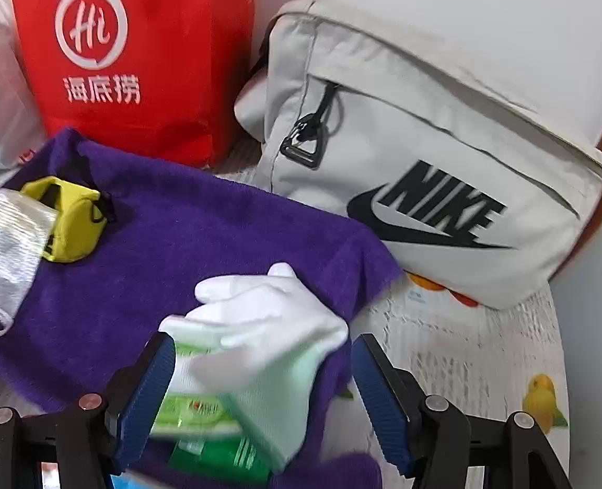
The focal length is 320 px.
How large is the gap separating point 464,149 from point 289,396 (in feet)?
0.64

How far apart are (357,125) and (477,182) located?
96mm

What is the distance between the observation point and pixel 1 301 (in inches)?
6.43

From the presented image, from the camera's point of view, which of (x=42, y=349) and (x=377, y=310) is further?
(x=377, y=310)

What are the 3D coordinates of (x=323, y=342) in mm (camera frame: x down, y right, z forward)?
(53, 13, 170)

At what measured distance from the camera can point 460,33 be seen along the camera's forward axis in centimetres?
26.0

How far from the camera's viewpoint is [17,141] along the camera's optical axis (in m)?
0.26

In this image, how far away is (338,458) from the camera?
14.5 centimetres

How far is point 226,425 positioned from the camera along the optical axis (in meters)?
0.14

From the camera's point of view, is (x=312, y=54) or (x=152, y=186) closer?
(x=312, y=54)

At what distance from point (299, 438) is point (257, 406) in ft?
0.09

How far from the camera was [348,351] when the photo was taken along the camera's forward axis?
18.5 centimetres

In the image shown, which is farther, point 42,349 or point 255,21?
point 255,21

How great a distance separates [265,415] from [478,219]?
7.67 inches

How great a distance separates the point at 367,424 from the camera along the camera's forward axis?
18.4cm

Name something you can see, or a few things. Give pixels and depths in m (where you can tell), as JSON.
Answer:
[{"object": "purple towel", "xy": [153, 266], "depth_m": 0.226}, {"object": "white glove", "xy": [273, 318], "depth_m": 0.165}, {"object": "green tissue pack", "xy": [195, 412], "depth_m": 0.140}, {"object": "grey Nike bag", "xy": [430, 172], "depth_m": 0.208}, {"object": "yellow pouch", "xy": [69, 224], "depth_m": 0.199}, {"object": "clear mesh bag", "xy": [7, 245]}]

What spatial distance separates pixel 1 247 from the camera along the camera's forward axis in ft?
0.59

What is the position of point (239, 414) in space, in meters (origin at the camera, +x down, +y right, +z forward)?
(0.082, -0.028, 0.139)
